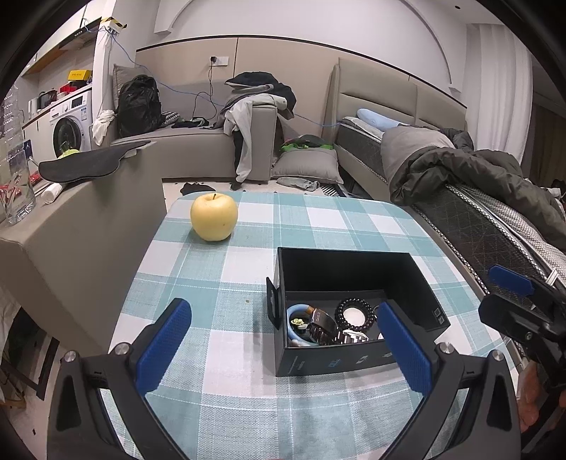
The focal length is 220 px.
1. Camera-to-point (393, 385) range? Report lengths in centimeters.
approx. 17.7 cm
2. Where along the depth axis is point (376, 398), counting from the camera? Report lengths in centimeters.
approx. 16.7 cm
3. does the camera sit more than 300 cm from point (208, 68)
no
